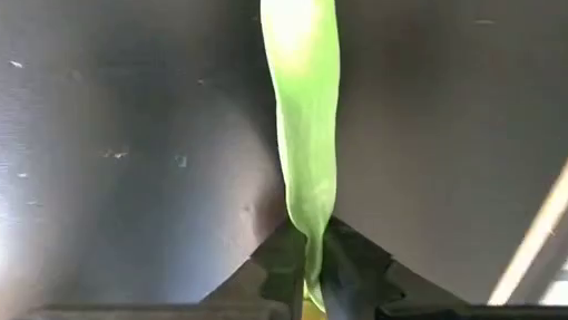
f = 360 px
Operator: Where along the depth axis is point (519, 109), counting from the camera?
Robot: 11.2 centimeters
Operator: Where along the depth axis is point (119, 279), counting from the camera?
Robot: 13.5 centimeters
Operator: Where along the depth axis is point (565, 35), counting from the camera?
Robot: 10.2 centimeters
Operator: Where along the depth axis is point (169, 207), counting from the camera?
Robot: 12.0 centimeters
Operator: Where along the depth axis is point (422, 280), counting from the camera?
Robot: 6.6 centimeters
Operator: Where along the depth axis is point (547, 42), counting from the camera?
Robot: 10.2 centimeters
